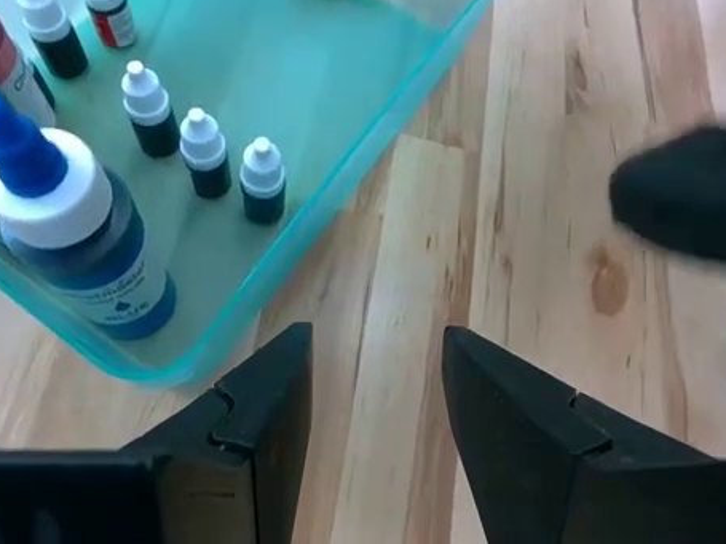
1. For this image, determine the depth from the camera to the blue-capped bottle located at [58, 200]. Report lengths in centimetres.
The depth is 12.7 cm.
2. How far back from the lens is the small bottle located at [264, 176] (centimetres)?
Around 20.6 cm.
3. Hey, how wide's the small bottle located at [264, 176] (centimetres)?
Looks like 1.7 cm.
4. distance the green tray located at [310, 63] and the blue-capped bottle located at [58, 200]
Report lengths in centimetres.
That's roughly 18.2 cm.
